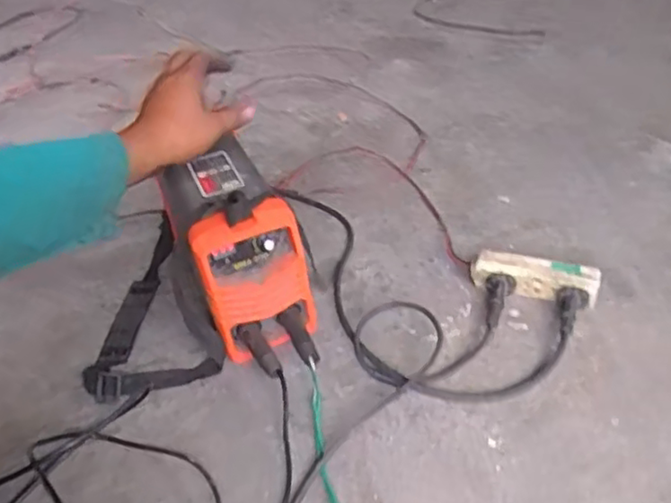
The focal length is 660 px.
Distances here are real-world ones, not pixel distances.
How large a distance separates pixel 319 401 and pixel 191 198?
24.6 centimetres

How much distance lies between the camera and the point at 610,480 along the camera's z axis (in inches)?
22.47

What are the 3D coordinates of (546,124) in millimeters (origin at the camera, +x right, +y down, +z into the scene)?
(333, -201, 1038)

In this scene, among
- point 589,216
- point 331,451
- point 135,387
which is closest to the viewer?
point 331,451

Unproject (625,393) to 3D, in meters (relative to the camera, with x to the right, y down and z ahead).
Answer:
(0.285, 0.140, 0.644)

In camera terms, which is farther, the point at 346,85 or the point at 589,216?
the point at 346,85

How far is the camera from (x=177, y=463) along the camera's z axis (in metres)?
0.618

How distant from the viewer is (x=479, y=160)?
0.989 meters

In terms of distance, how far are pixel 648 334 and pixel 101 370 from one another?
1.918 ft

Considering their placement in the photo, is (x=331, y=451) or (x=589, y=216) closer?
(x=331, y=451)

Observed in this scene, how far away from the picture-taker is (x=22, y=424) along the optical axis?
0.684m

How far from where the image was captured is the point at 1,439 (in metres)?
0.672

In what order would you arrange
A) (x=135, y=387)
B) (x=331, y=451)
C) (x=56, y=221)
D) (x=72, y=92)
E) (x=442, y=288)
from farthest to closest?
(x=72, y=92), (x=442, y=288), (x=135, y=387), (x=331, y=451), (x=56, y=221)

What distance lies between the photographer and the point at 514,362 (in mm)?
680

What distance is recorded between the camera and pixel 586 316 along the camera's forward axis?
71.8cm

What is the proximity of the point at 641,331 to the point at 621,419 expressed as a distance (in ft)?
0.421

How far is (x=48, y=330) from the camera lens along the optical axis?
0.792m

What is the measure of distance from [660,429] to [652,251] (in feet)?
0.862

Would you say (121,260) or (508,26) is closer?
(121,260)

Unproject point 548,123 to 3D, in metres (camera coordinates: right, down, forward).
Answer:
(0.337, -0.202, 1.039)

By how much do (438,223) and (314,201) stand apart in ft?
0.570

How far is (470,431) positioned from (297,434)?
6.40 inches

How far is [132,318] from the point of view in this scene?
0.768 meters
